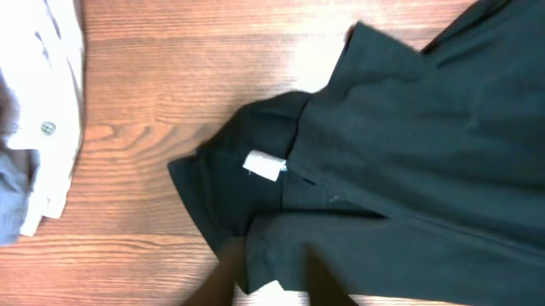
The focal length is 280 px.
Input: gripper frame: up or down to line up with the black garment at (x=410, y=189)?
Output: down
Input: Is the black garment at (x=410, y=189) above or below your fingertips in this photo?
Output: above
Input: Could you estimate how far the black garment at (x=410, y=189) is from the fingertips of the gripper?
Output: 21.8 centimetres
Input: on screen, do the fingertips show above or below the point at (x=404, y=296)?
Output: above
